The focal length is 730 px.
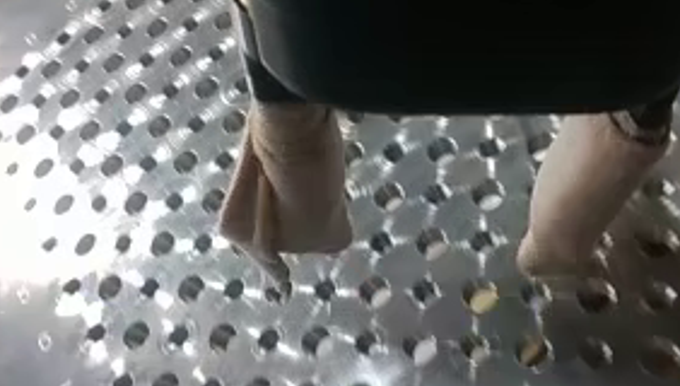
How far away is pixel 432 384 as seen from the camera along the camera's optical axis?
0.175 metres

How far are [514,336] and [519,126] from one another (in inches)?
2.30

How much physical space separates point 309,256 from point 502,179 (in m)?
0.057

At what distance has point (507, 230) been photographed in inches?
7.28

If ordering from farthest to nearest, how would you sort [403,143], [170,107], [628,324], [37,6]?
[37,6]
[170,107]
[403,143]
[628,324]

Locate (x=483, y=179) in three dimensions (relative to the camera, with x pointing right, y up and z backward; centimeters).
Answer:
(3.8, 0.4, -19.4)

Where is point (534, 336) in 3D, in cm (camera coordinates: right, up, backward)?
(4.6, -3.4, -17.1)

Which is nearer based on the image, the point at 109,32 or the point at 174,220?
the point at 174,220

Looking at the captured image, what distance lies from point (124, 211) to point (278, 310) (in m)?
0.067

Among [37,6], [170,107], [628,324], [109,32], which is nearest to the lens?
[628,324]

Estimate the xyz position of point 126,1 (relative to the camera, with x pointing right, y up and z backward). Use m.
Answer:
(-0.079, 0.072, -0.282)

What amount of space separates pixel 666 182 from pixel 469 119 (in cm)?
5.6

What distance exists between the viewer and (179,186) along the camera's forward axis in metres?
0.232

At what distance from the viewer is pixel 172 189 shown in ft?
0.763

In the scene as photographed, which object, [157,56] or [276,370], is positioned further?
[157,56]

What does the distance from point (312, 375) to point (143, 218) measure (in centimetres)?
7.9

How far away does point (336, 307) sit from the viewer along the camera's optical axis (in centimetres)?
19.3

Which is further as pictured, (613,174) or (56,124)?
(56,124)

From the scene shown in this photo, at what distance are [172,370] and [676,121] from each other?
0.485 feet

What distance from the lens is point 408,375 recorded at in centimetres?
17.8

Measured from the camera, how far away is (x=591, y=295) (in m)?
0.170

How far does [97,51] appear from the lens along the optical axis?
0.274 m

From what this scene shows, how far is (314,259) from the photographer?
202mm
